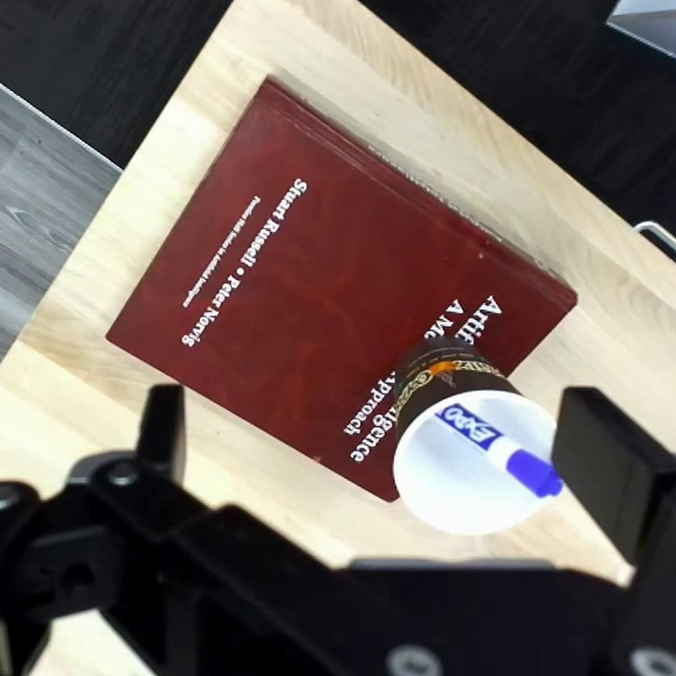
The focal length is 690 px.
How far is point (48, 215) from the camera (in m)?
1.378
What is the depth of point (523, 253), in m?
0.441
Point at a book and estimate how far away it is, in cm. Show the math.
Location: (338, 291)
Edges: (261, 429), (423, 187)
Apparent size = sqrt((423 - 261)^2 + (429 - 187)^2) = 291 px
Physical size: about 19.5 cm
Distance from the camera = focal length * physical size / apparent size = 690 * 19.5 / 291 = 46.2 cm
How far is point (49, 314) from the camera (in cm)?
50.1
